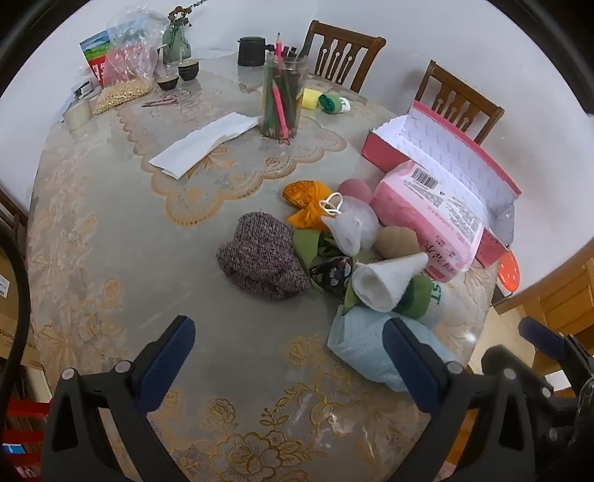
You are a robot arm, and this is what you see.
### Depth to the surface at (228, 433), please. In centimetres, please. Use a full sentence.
In camera coordinates, the surface at (228, 433) has a depth of 14.0 cm.

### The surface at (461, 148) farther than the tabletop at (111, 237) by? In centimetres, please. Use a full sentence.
Behind the tabletop at (111, 237), at a greater camera distance, sits the surface at (461, 148), by 9.0 cm.

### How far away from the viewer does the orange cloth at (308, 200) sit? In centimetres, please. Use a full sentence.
The orange cloth at (308, 200) is at a depth of 23.8 cm.

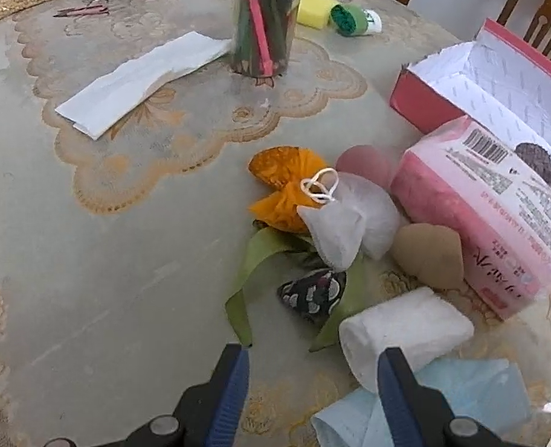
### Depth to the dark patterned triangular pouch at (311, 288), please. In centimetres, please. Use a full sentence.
In camera coordinates, the dark patterned triangular pouch at (311, 288) has a depth of 19.6 cm.

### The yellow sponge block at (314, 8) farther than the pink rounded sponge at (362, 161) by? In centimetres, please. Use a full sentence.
Behind the pink rounded sponge at (362, 161), at a greater camera distance, sits the yellow sponge block at (314, 8), by 16.4 cm.

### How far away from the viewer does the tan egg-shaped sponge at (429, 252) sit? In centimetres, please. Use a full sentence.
The tan egg-shaped sponge at (429, 252) is at a depth of 21.8 cm.

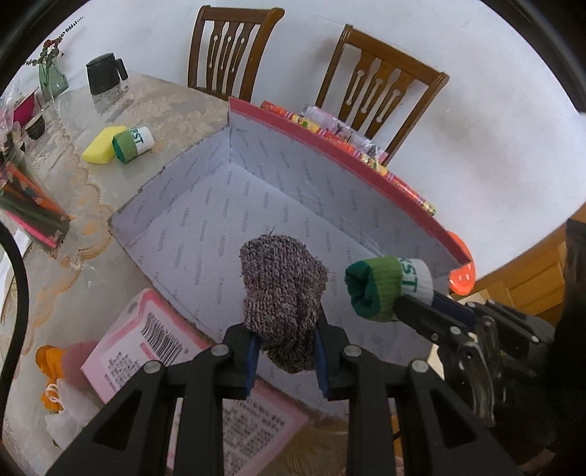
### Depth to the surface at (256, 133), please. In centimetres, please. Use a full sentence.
In camera coordinates, the surface at (256, 133) has a depth of 20.4 cm.

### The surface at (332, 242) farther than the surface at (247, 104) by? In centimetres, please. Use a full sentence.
Behind the surface at (247, 104), at a greater camera distance, sits the surface at (332, 242), by 5.3 cm.

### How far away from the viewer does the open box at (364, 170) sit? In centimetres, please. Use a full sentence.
The open box at (364, 170) is at a depth of 16.6 cm.

